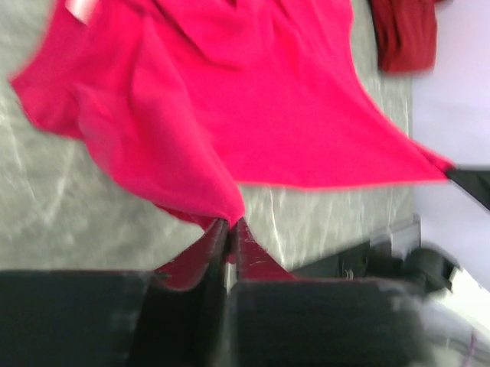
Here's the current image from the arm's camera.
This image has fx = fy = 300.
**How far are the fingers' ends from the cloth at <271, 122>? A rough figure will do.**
28 centimetres

